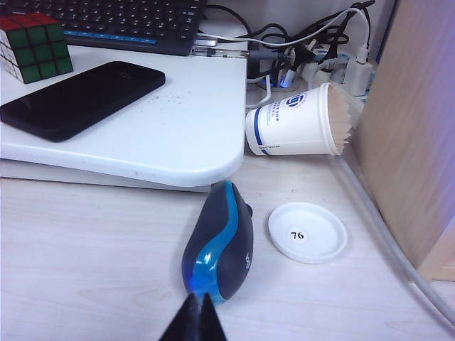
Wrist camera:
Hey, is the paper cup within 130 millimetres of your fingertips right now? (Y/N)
N
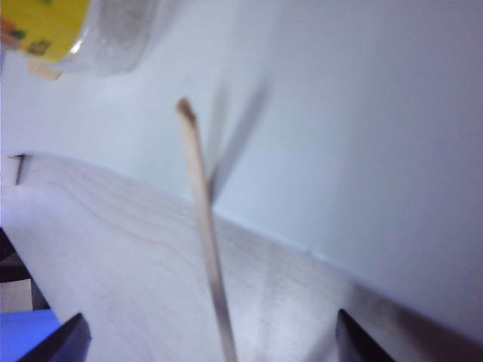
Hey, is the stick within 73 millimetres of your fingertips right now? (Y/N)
Y
